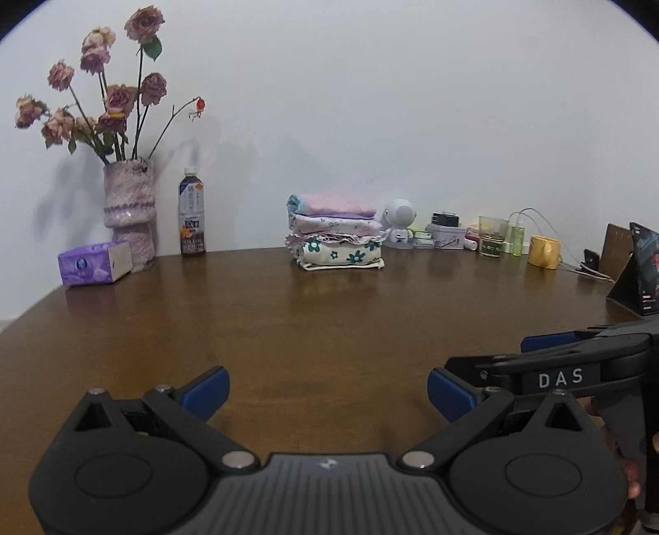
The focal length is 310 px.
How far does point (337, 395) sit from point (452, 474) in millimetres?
179

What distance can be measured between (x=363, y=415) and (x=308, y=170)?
661 millimetres

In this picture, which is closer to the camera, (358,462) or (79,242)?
(358,462)

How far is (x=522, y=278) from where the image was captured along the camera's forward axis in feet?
1.838

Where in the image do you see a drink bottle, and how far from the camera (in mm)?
(192,220), 627 mm

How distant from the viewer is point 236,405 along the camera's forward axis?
21.0 cm

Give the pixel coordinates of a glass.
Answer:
(492, 237)

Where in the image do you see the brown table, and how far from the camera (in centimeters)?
(288, 321), 34.8 centimeters

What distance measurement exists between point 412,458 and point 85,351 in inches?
13.50

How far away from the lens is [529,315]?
0.379 m

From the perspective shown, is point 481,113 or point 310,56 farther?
point 481,113

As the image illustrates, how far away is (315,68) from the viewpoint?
629 mm

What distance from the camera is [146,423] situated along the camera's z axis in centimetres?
7.8

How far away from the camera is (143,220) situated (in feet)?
1.854

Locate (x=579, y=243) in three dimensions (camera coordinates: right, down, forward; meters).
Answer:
(1.187, -0.261, 1.082)

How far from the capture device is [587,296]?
47.3 centimetres

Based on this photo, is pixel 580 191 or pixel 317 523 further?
pixel 580 191

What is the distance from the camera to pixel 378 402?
21.9 cm

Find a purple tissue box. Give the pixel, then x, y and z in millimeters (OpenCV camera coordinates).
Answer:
[95,264], at (-427, -62, 437)

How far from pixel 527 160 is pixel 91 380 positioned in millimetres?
1289

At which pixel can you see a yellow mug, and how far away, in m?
(544, 251), 0.643 m

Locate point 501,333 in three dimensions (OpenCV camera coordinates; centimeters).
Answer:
(20.6, 4.3, 32.4)

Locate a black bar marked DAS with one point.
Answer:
[560, 371]
